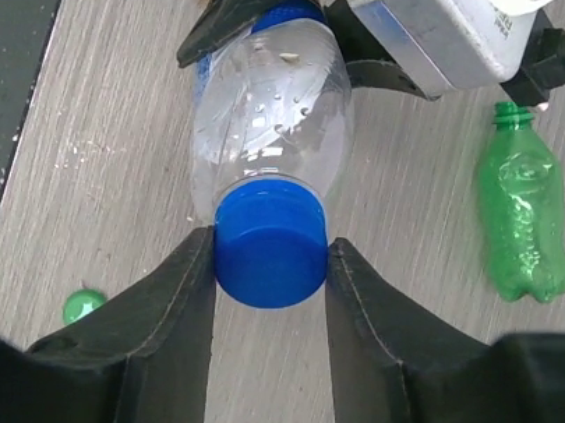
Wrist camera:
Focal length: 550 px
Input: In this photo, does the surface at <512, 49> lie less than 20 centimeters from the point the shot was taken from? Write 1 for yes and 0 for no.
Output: 1
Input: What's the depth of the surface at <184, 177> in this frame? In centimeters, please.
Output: The z-distance from the camera to the surface at <184, 177> is 40.2 centimeters.
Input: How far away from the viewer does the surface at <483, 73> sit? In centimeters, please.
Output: Relative to the camera, the surface at <483, 73> sits at a depth of 12.7 centimeters.
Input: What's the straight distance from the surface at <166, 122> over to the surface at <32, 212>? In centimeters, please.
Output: Measured in 3D, the distance from the surface at <166, 122> to the surface at <32, 212> is 11.2 centimeters.
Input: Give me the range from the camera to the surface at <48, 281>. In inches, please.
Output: The surface at <48, 281> has a depth from the camera of 15.2 inches.
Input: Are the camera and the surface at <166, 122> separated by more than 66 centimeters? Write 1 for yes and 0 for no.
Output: 0
